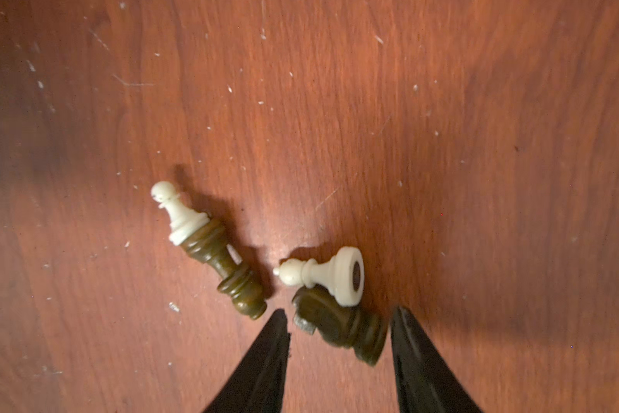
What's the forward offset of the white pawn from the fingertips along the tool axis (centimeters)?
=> 2.7
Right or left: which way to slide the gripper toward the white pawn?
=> left
